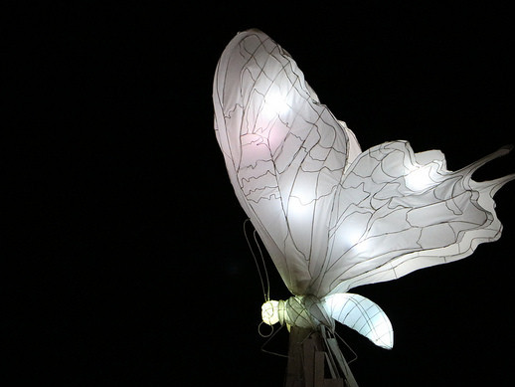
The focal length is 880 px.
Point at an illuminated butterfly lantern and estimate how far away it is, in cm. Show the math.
Pixel: (338, 194)
Endpoints: (216, 81), (428, 266)
Span in pixels = √((428 - 216)² + (266 - 81)²) = 281 px
Physical span ≈ 139.1 cm
Depth = focal length · physical span / span in pixels = 880 · 139.1 / 281 = 435.6 cm
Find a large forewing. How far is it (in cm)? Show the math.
Pixel: (278, 151)
Endpoints: (249, 32), (304, 292)
Span in pixels = √((304 - 249)² + (292 - 32)²) = 266 px
Physical span ≈ 131.0 cm
Depth = focal length · physical span / span in pixels = 880 · 131.0 / 266 = 433.4 cm
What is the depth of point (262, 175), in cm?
432.8
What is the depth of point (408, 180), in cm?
437.8
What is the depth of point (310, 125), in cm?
425.3
